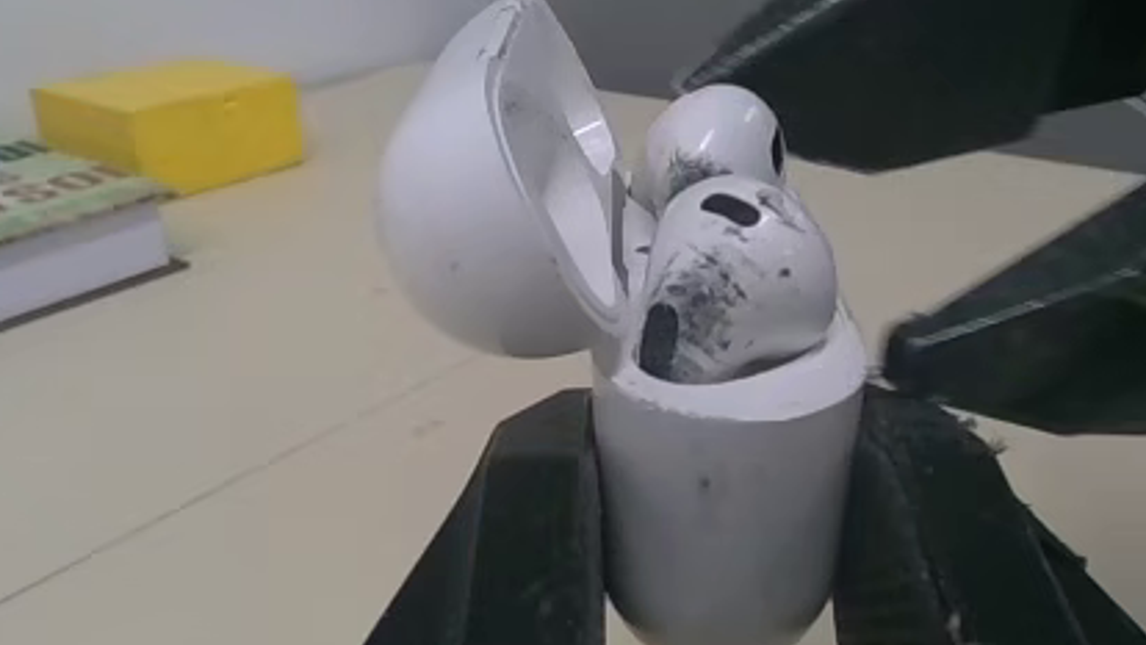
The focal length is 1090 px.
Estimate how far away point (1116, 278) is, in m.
0.086
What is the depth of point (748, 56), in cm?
12.0
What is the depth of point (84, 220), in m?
0.433
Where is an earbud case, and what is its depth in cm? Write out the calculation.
Pixel: (516, 233)
Edge pixels: (452, 46), (827, 601)
Span in pixels = √((827 − 452)² + (601 − 46)²) = 670 px
Real span ≈ 5.1 cm
Depth = focal length × real span / span in pixels = 1090 × 5.1 / 670 = 8.3 cm
